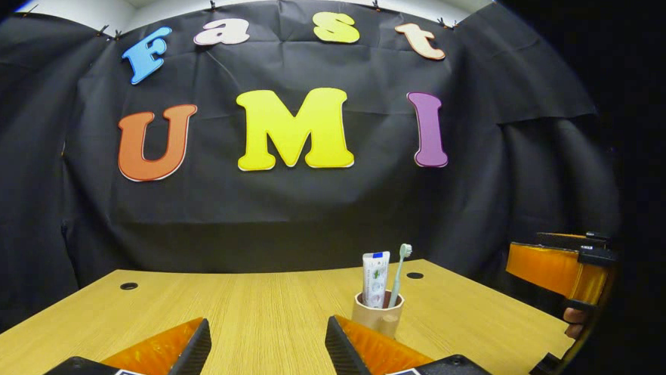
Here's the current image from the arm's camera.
Query: Along the viewing direction, how far away is the spot at pixel [100, 163]? [cm] No need to be exact. Leave out the unit.
Result: 39
Query: Along the viewing direction, how far away is the spot at pixel [161, 290]? [cm] No need to be exact. Leave out the unit.
Result: 33
Query: Along the viewing direction, how far away is the spot at pixel [75, 308]? [cm] No need to be exact. Leave out the unit.
Result: 17
Query: Along the viewing direction, how far away is the spot at pixel [356, 200]? [cm] No need to be exact. Leave out the unit.
Result: 53
Query: Along the viewing direction, how far away is the spot at pixel [87, 213]? [cm] No need to be exact. Leave out the unit.
Result: 37
Query: Along the viewing direction, how far away is the spot at pixel [322, 164]? [cm] No need to be exact. Leave out the unit.
Result: 51
Query: Check whether the distance from the camera to the spot at pixel [188, 270] is below 20 centimetres.
Result: no
